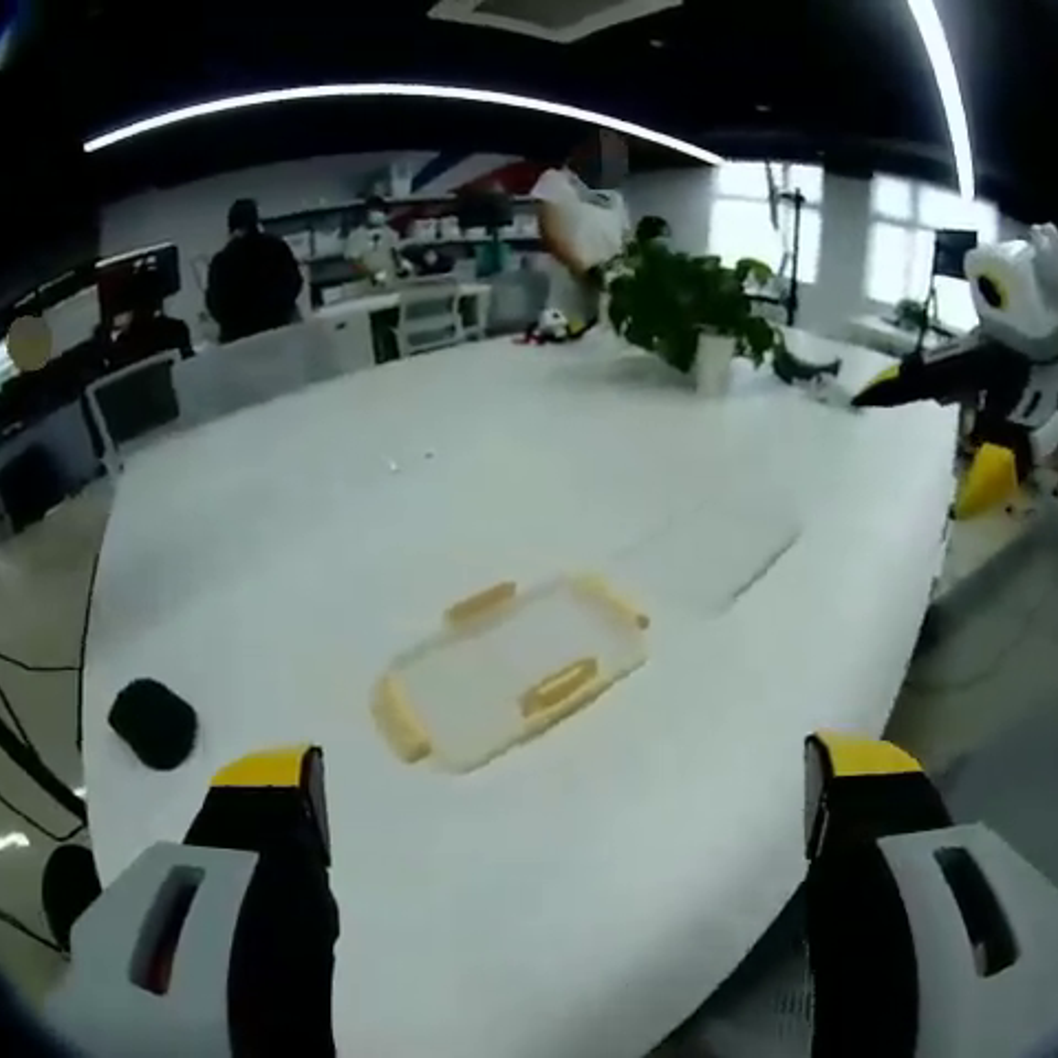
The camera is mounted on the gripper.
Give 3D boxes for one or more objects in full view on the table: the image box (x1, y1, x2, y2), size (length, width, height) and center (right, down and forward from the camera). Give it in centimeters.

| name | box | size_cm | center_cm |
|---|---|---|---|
| clear plastic container lid | [375, 575, 648, 771] | [20.8, 12.2, 3.5] | [-1.2, 8.4, 31.8] |

